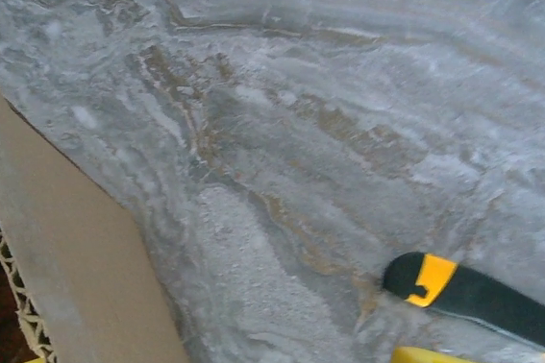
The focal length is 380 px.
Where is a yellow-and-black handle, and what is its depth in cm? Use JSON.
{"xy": [428, 280], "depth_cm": 26.9}
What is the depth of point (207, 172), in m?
0.325
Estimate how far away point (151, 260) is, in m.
0.307
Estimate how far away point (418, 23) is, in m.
0.350
